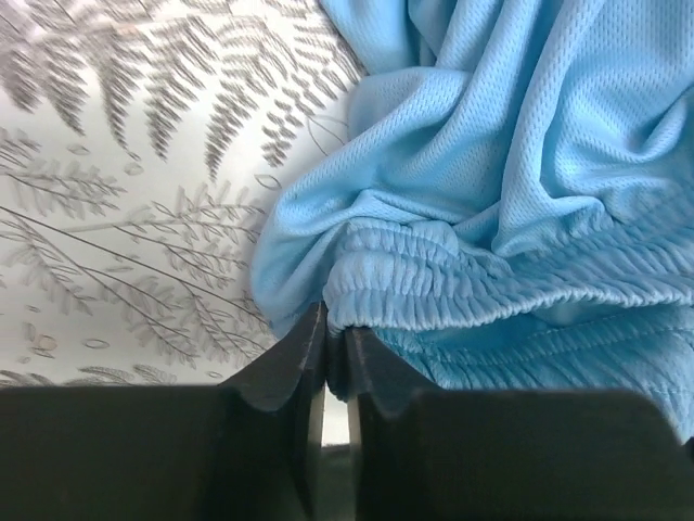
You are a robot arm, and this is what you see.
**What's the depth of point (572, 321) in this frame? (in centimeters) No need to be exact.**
15 centimeters

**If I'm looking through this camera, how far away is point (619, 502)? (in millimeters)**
29 millimeters

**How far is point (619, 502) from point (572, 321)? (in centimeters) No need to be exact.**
14 centimeters

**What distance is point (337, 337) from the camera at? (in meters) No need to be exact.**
0.13 meters

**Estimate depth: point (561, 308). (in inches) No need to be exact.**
6 inches

